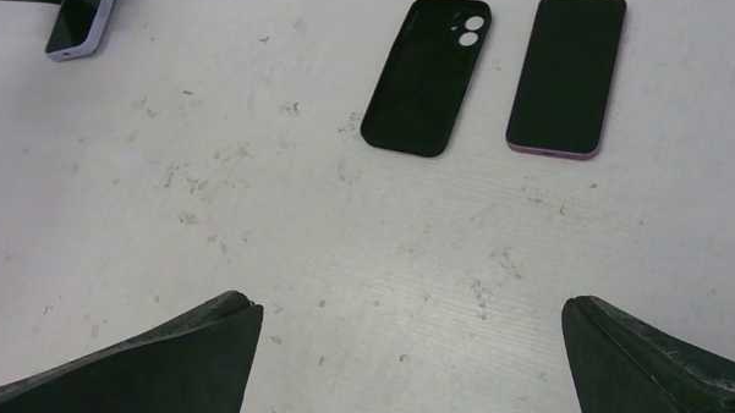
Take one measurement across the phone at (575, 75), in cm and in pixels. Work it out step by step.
True span ≈ 6.9 cm
Edges: (524, 64), (610, 83)
Span in the image = √((610 − 524)² + (83 − 64)²) = 88 px
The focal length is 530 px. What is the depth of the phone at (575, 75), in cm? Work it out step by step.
Distance = focal length × true span ÷ span in the image = 530 × 6.9 ÷ 88 = 41.6 cm
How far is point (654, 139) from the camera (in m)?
0.388
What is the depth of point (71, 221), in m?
0.504
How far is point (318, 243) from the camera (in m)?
0.427
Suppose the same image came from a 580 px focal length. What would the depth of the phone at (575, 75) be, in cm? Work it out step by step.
Distance = focal length × true span ÷ span in the image = 580 × 6.9 ÷ 88 = 45.5 cm
